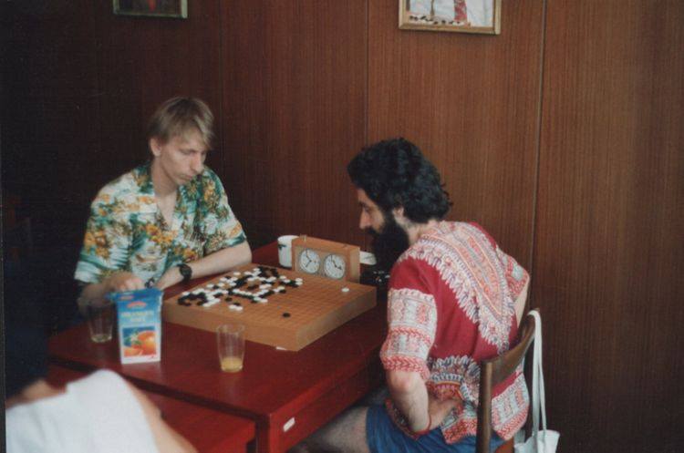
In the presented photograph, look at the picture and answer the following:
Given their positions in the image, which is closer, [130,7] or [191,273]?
[191,273]

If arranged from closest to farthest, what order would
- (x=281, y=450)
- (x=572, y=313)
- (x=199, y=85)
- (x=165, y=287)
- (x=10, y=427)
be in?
1. (x=10, y=427)
2. (x=281, y=450)
3. (x=165, y=287)
4. (x=572, y=313)
5. (x=199, y=85)

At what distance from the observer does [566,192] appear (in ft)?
8.45

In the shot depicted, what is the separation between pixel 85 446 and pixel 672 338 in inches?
80.3

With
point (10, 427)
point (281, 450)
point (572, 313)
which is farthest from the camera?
point (572, 313)

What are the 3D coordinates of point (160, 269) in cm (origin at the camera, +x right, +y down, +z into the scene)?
(-61, 14, 248)

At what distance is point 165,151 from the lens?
245 cm

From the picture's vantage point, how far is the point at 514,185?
267cm

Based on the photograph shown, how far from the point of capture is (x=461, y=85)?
2.72 metres

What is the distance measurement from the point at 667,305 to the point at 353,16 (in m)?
1.59

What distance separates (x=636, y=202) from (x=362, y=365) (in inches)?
47.4

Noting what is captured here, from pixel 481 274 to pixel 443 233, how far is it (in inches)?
5.2

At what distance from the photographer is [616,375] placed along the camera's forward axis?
2598 millimetres

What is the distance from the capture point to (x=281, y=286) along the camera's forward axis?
2154mm

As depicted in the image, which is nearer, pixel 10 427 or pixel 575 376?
pixel 10 427

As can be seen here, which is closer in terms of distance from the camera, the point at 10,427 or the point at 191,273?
the point at 10,427

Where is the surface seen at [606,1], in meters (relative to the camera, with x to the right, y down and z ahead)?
(0.87, -0.74, 2.41)

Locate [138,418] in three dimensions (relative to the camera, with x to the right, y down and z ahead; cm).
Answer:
(-33, 31, 118)

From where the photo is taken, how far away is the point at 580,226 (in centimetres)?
257

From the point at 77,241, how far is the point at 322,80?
1.50 m

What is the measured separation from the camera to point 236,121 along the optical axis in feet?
11.0

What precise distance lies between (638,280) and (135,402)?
1.88 meters

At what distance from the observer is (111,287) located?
2070mm
